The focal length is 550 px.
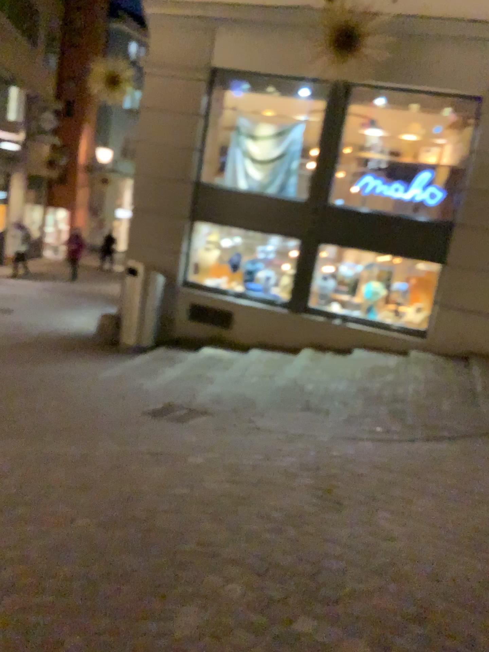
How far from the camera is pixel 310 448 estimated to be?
12.7 feet

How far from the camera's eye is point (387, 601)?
7.10ft

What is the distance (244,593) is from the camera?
7.09ft

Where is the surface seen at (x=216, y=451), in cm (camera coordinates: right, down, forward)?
(-18, 89, 371)

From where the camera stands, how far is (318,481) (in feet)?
10.8

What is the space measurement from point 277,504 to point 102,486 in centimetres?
96

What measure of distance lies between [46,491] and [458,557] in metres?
2.06

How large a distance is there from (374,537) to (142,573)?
1.12m

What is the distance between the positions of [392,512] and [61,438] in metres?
2.16

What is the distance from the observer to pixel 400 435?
4.20 meters

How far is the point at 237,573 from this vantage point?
229cm

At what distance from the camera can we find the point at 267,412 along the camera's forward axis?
4.66 metres

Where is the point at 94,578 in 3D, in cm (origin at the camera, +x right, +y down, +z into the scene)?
(-59, 102, 218)

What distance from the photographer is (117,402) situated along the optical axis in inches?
183

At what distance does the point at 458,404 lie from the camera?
4.99 meters

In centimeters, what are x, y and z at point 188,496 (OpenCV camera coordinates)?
(-30, 95, 296)
